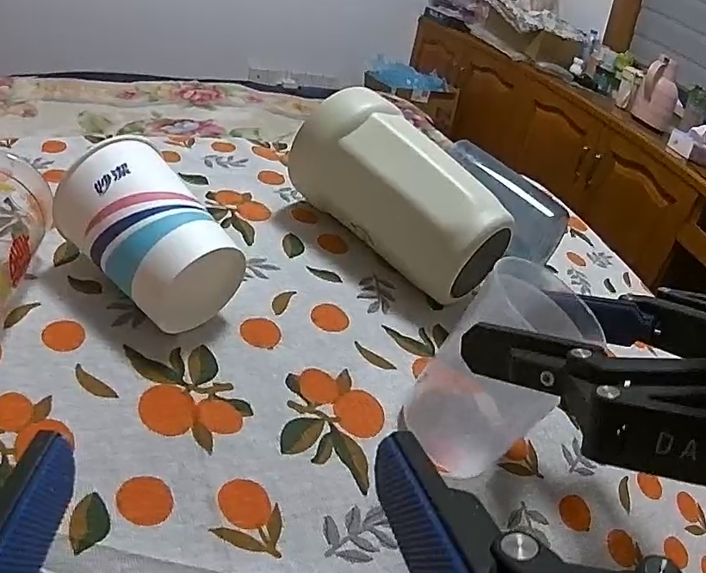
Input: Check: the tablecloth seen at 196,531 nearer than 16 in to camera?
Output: yes
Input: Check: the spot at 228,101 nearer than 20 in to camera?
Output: no
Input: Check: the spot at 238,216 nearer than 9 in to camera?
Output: no
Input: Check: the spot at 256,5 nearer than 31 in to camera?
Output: no
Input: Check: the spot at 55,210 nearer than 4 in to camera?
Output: no
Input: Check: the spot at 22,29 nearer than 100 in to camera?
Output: yes
